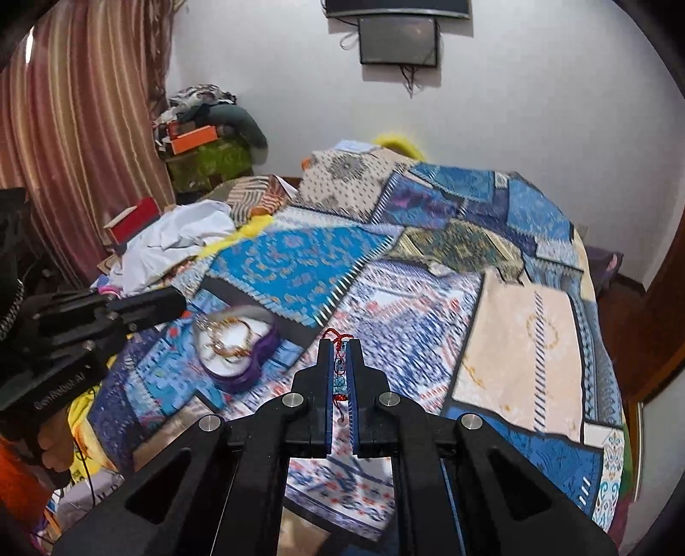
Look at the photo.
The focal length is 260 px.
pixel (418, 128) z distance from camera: 1.21 m
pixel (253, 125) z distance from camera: 1.43 m
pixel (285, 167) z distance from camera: 1.70 m
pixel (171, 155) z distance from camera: 1.33 m
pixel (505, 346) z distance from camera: 0.24 m
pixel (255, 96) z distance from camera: 1.39 m
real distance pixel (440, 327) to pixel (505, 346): 0.09 m
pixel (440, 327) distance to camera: 0.25 m
